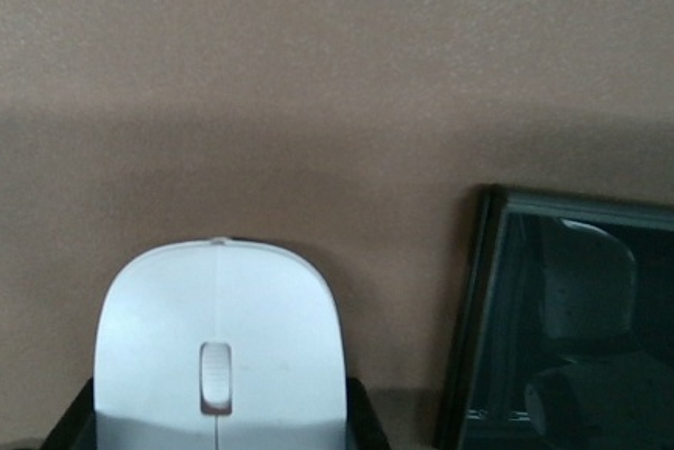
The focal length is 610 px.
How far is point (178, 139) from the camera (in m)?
0.139
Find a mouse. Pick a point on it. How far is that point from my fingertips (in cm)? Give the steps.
Where the fingertips would meet: at (225, 434), depth ≈ 16.4 cm
Mouse: at (218, 369), depth ≈ 13.3 cm
Forward = object depth - fingertip depth = 13.3 - 16.4 = -3.1 cm
Right of the fingertips ≈ 0.0 cm
Down from the fingertips ≈ -2.6 cm
Distance = √(forward² + right² + down²) = √((-3.1)² + 0.0² + (-2.6)²) = 4.0 cm
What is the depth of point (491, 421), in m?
0.131
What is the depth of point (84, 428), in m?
0.131
